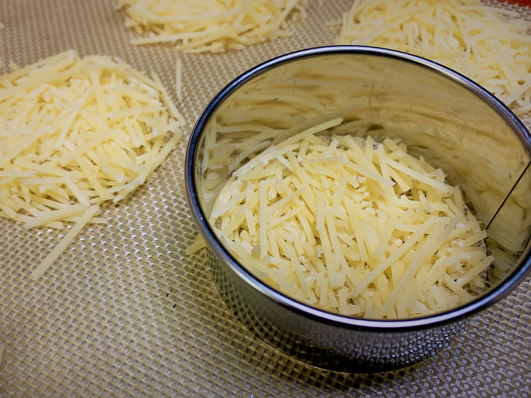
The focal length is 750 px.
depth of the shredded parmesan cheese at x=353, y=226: 0.182 m
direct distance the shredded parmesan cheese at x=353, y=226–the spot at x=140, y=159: 0.064 m
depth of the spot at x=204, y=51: 0.241 m
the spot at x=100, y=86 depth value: 0.218 m
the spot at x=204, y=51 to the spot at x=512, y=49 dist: 0.096 m
